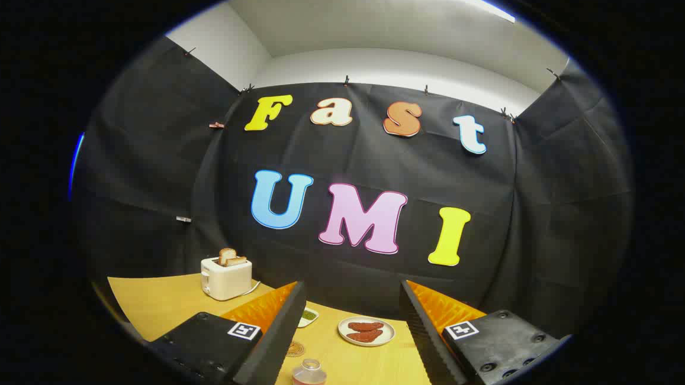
Question: Estimate how far from the lens the white plate located at [366, 330] is.
Answer: Maybe 50.4 centimetres.

Question: Assess if the spot at pixel [317, 171] is at a larger distance from the camera than the little dish located at [308, 317]. (yes/no)
Answer: Yes

Question: How far off is the cream toaster located at [226, 278] from whoever took this picture?
Answer: 53.8 centimetres from the camera.

Question: When you look at this picture and think about how far things are from the camera, which would you say is nearer, the spot at pixel [469, 245] or the spot at pixel [340, 80]?
Answer: Closer: the spot at pixel [469, 245]

